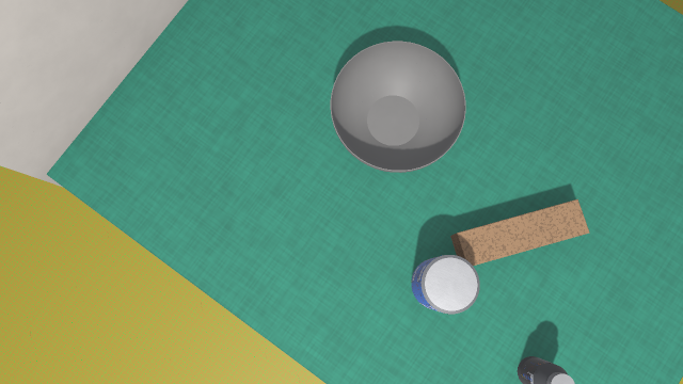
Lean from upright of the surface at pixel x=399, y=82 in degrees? 54
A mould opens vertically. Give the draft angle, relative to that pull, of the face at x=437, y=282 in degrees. 90
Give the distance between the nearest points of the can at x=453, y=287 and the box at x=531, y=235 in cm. 0.5
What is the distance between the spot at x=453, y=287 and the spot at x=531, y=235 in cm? 15.5
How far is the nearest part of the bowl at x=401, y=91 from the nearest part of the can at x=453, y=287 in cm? 12.1
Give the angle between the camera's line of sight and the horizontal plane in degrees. 81
